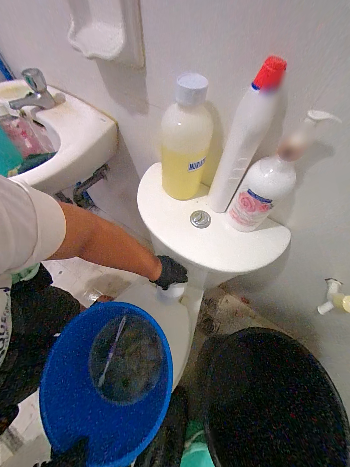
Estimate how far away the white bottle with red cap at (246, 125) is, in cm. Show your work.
Endpoints: (279, 57), (214, 211)
Real span ≈ 30.4 cm
Span in the image = √((279 − 214)² + (211 − 57)²) = 167 px
Focal length ≈ 170 px
Depth = focal length × real span ÷ span in the image = 170 × 30.4 ÷ 167 = 30.9 cm
